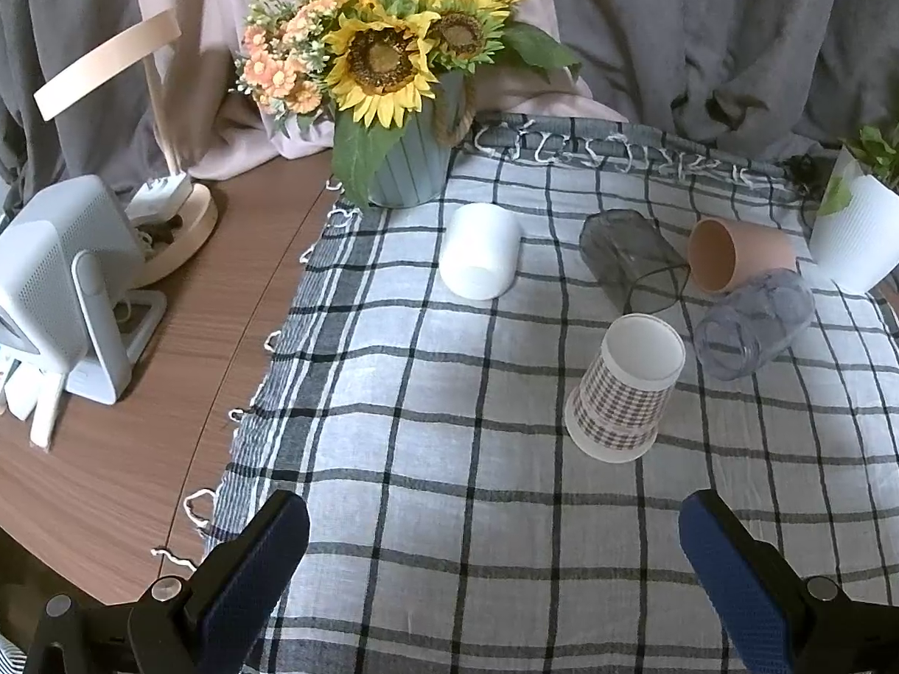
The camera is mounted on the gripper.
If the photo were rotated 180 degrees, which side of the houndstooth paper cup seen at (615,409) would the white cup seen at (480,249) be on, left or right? right
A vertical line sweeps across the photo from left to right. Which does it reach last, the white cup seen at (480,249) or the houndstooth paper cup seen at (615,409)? the houndstooth paper cup
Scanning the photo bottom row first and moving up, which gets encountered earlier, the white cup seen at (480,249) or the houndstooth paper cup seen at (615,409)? the houndstooth paper cup
